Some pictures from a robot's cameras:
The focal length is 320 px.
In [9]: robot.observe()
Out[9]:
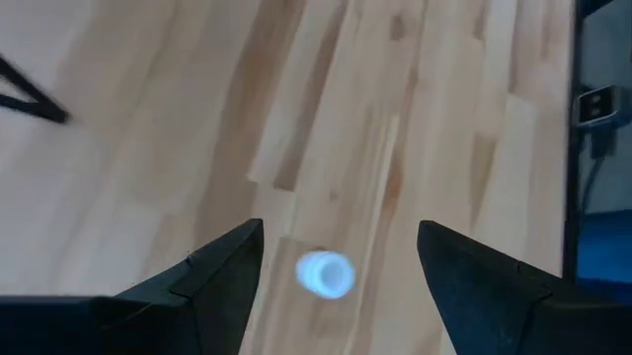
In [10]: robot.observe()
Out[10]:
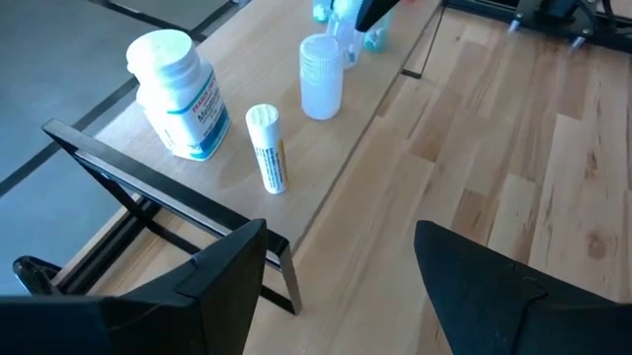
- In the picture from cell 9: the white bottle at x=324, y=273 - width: 36 mm
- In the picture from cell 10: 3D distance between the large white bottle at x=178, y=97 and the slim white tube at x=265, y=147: 65 mm
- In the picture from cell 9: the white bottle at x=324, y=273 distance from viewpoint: 244 mm
